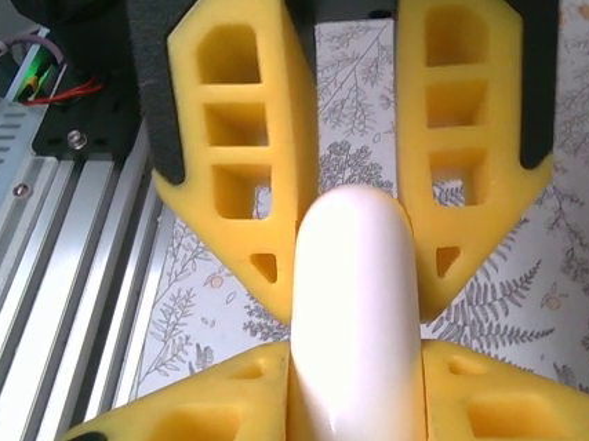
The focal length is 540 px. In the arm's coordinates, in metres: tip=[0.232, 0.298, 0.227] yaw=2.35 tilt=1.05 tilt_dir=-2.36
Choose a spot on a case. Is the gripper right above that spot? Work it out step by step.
Case: pixel (355, 262)
Spot straight below the gripper: (354, 370)
Gap right in the picture ≈ 0.000 m
Gap up in the picture ≈ 0.011 m
Picture right, in the arm's axes = (cos(yaw), sin(yaw)) = (cos(2.35), sin(2.35)) = (-0.703, 0.711)
Picture up, in the arm's axes = (-sin(yaw), cos(yaw)) = (-0.711, -0.703)
Move = gap right × picture right + gap up × picture up = 0.000 × (-0.703, 0.711) + 0.011 × (-0.711, -0.703) = (-0.008, -0.008) m
Target = tip + move = (0.232, 0.298) + (-0.008, -0.008) = (0.224, 0.290) m
Distance to move = √((-0.008)² + (-0.008)²) = 0.011 m
Lined up (within 0.02 m)? 0.011 < 0.02, so yes
